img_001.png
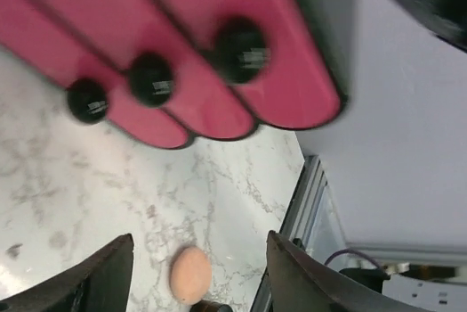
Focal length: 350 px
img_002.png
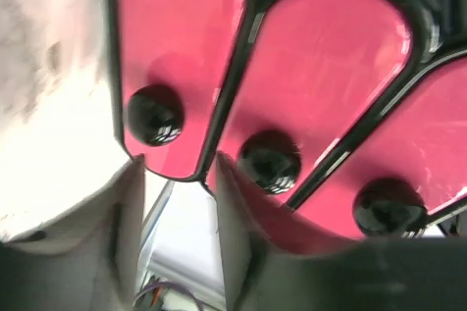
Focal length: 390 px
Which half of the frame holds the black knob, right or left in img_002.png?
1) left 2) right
1
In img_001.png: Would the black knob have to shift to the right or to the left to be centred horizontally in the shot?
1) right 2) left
1
